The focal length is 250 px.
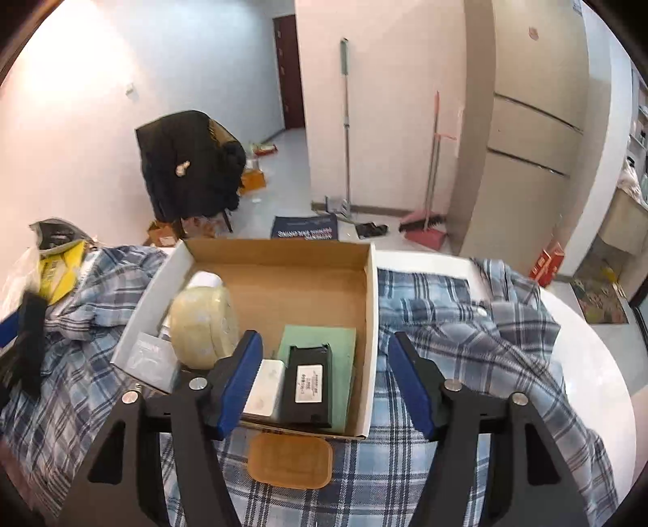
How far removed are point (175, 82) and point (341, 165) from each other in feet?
5.658

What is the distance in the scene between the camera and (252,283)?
279 mm

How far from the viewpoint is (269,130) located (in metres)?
3.312

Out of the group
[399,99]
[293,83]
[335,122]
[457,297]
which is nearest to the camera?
[457,297]

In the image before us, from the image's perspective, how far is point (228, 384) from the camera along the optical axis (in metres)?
0.075

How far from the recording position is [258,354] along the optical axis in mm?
107

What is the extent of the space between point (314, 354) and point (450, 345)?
121 millimetres

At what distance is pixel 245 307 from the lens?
256 mm

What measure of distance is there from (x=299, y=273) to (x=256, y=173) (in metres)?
2.012

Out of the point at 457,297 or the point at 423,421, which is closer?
the point at 423,421

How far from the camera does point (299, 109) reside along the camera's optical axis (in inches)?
137.96

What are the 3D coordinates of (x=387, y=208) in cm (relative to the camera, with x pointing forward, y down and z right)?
(160.3, -41.7, 43.7)

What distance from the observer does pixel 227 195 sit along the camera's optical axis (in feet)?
4.464

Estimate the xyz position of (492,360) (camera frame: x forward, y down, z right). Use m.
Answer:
(0.165, 0.076, 0.144)

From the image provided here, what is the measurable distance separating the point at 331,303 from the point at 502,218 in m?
1.151

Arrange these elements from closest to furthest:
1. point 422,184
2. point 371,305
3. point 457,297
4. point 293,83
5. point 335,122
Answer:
point 371,305 → point 457,297 → point 335,122 → point 422,184 → point 293,83

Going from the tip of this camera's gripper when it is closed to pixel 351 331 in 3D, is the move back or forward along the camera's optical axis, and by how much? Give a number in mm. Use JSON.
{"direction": "forward", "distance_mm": 93}

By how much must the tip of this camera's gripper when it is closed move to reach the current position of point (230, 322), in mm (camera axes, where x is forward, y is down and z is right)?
(68, 8, -79)

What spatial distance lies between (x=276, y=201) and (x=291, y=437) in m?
1.926

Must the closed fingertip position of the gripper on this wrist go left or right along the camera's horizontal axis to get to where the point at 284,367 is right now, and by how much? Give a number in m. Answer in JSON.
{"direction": "left", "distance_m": 0.032}

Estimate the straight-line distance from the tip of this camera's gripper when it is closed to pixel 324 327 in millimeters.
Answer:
102

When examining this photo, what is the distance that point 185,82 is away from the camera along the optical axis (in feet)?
5.042

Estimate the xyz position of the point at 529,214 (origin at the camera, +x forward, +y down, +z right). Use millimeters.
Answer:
(886, -275, 1018)

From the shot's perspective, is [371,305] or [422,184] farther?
[422,184]

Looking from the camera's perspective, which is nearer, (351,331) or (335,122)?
(351,331)

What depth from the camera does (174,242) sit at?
1570 millimetres

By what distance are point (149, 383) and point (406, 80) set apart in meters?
1.539
